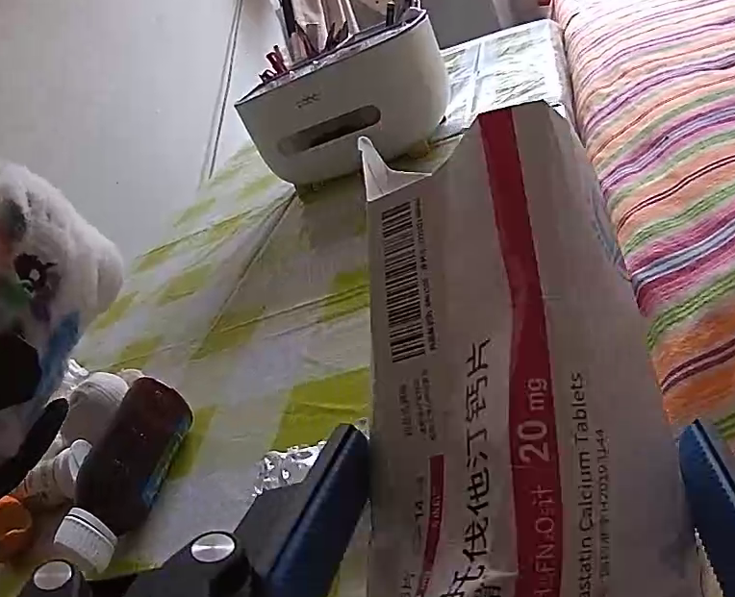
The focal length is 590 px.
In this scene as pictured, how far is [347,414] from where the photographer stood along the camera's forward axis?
28.4 cm

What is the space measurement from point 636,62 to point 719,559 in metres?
0.585

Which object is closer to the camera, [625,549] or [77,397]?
[625,549]

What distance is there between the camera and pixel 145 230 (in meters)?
1.057

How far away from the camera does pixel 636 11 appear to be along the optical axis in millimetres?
724

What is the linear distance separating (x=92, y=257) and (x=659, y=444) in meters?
0.166

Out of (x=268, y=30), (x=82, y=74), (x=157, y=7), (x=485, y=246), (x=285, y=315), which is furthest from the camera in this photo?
(x=268, y=30)

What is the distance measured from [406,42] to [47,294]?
42.5 centimetres

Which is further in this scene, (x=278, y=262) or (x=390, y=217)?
(x=278, y=262)

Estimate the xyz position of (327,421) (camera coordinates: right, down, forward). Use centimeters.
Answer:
(-2.1, 6.0, 28.8)

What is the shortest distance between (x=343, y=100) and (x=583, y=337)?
46.8 centimetres

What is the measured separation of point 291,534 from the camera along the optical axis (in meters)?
0.087

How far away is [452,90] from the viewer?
27.83 inches

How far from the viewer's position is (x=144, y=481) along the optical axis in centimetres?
28.7

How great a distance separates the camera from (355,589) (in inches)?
7.80

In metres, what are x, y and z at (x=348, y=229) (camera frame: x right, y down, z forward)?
(-0.016, -0.055, 0.479)

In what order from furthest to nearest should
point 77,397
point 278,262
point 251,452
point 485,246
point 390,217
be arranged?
point 278,262
point 77,397
point 251,452
point 390,217
point 485,246

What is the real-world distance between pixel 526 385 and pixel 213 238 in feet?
1.922

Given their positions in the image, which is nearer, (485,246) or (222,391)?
(485,246)

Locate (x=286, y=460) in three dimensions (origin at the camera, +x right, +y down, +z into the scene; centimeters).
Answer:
(-3.7, 6.9, 24.9)

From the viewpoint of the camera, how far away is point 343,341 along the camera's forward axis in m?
0.341

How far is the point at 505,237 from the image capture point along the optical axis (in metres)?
0.103

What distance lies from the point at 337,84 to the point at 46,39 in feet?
2.349
